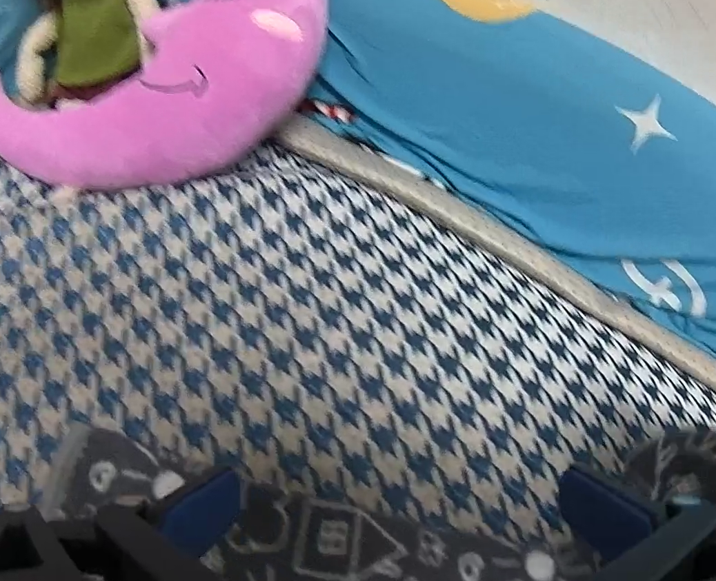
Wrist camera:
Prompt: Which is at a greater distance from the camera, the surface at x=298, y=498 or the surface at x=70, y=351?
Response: surface at x=70, y=351

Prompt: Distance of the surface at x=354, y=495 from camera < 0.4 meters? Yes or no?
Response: Yes.

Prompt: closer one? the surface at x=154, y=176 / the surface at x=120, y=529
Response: surface at x=120, y=529

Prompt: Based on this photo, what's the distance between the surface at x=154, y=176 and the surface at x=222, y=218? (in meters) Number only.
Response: 0.057

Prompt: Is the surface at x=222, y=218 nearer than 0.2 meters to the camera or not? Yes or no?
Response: No.

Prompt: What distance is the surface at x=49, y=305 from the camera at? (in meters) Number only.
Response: 0.274

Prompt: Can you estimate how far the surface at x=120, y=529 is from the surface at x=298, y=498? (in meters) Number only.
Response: 0.150

